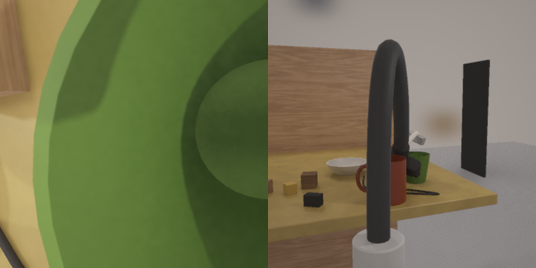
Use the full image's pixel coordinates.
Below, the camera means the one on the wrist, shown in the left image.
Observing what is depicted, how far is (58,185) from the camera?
44 millimetres

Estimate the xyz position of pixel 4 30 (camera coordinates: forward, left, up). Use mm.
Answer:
(130, 64, 51)

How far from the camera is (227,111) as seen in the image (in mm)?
107

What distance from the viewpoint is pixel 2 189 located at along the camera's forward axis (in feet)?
0.531

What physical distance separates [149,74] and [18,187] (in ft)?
0.426

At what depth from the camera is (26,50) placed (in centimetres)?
14.2

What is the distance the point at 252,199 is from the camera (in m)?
0.107

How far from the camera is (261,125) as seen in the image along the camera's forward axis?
0.104 meters

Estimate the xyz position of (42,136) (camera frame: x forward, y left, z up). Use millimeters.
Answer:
(42, 14, 0)

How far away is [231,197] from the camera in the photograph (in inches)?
4.17

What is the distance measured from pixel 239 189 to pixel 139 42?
8.6 cm

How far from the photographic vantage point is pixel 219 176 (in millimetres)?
112

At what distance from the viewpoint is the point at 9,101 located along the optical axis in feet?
0.494

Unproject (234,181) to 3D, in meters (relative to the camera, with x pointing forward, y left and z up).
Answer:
(0.110, -0.042, -0.020)
